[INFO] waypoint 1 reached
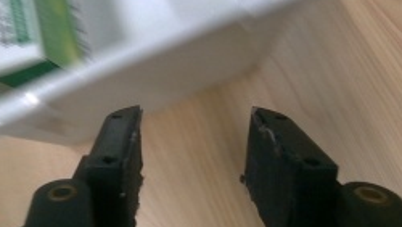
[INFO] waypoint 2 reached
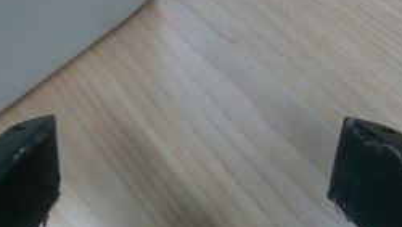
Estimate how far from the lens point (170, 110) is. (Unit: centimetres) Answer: 16.3cm
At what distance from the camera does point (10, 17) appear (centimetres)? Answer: 11.9cm
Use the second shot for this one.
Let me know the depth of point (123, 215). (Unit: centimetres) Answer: 14.5cm
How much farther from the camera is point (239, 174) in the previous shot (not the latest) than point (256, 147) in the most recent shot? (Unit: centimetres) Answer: 7.7cm
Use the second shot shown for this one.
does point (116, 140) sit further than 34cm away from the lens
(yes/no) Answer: no
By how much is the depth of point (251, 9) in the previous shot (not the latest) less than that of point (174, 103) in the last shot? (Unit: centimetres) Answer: 3.7cm
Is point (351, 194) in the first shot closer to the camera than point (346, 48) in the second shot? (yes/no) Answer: yes
